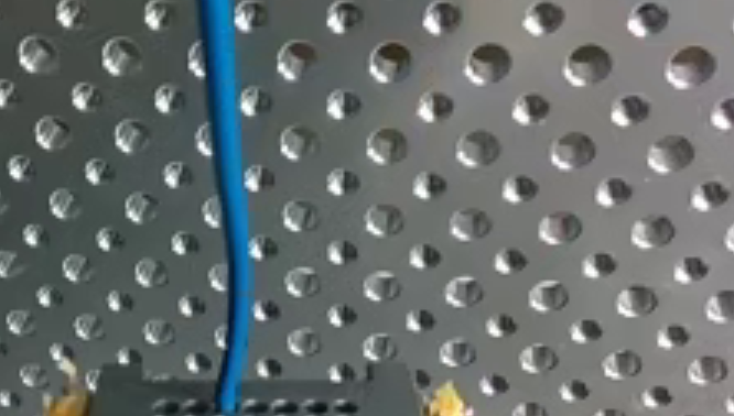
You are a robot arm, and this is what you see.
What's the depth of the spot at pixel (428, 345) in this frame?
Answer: 0.262 m
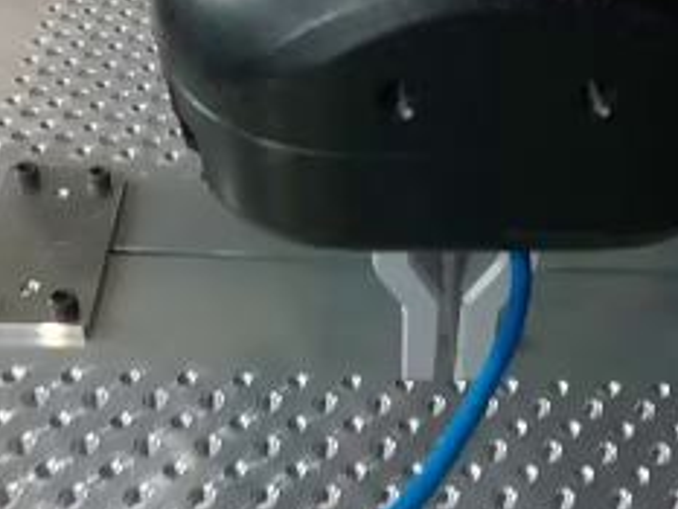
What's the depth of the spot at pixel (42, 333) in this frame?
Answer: 0.331 m
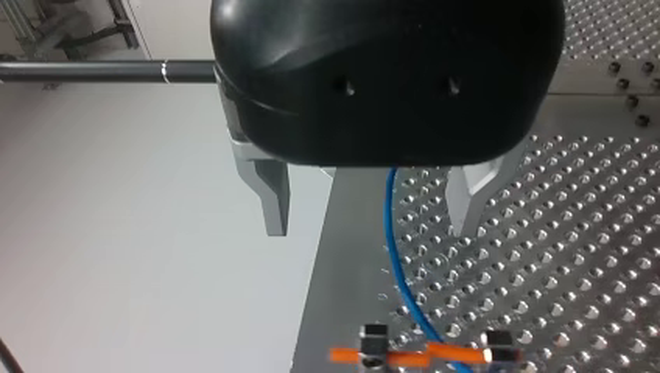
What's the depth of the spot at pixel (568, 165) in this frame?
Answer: 0.374 m
